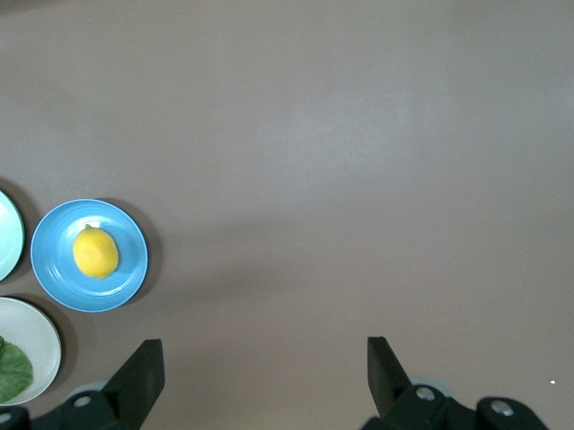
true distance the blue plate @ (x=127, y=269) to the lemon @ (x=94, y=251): 72 mm
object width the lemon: 79 mm
